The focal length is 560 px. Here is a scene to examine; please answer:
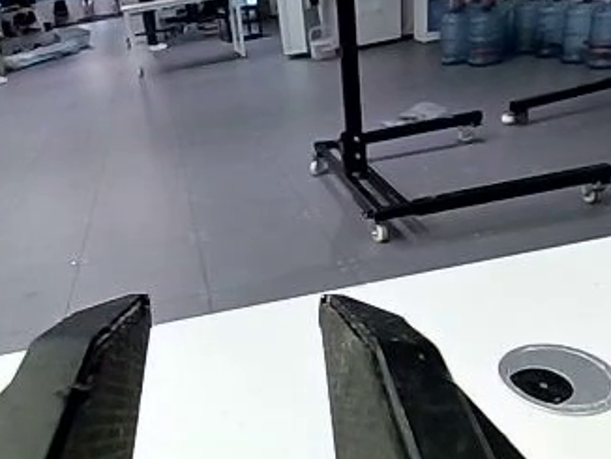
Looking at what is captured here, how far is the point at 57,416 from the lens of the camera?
5.8 centimetres

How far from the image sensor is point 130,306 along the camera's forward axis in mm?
91

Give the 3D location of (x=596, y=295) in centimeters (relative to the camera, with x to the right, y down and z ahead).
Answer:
(17.4, 4.0, 36.1)

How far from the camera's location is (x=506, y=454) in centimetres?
6.2

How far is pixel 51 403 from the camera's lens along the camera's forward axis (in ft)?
0.194

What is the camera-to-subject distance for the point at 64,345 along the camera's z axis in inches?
2.70

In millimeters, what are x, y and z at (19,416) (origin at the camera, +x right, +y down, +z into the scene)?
(-31, 20, 57)

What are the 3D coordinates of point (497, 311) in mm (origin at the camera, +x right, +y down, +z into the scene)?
(114, 50, 352)

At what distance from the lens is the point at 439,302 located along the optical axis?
364mm

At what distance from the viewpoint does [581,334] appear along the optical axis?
1.076 feet

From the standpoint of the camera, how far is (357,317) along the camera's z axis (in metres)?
0.080

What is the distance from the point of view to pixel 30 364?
0.064 metres

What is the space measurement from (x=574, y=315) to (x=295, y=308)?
162 mm

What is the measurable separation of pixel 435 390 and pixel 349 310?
20 mm
